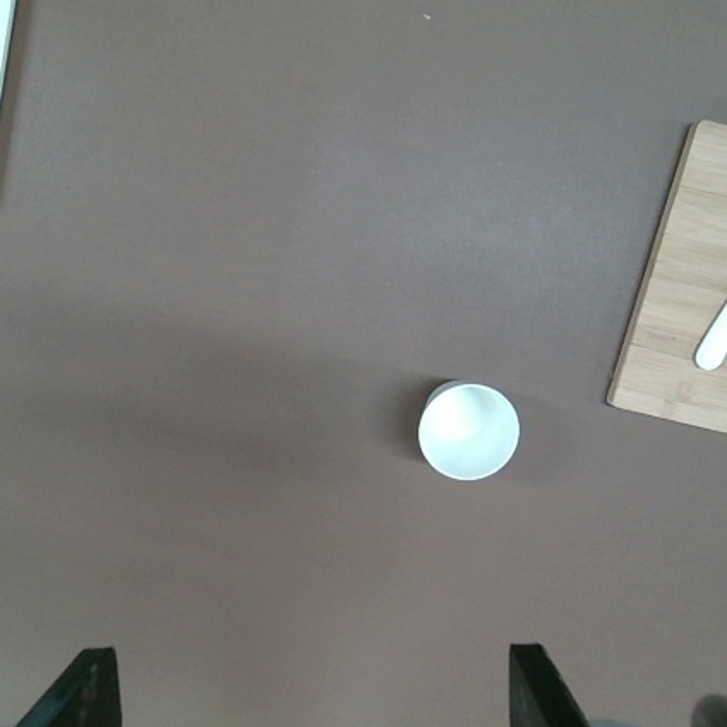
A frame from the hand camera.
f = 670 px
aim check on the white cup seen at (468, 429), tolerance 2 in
nope
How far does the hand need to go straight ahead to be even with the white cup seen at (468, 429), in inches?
16.6
